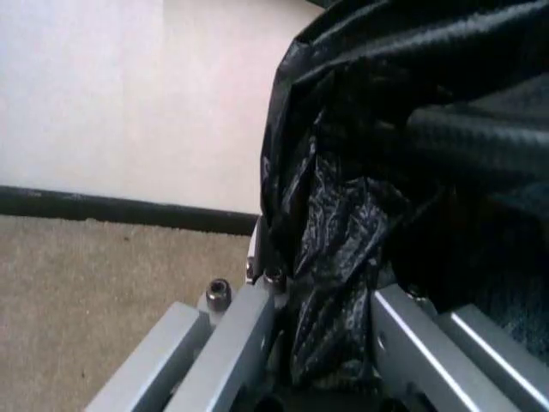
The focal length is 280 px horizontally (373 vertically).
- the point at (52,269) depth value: 49 centimeters
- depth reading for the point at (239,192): 60 centimeters
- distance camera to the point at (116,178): 52 centimeters
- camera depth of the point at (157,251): 58 centimeters
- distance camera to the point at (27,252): 49 centimeters
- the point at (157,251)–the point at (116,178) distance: 13 centimeters
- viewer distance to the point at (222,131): 50 centimeters
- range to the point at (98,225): 56 centimeters
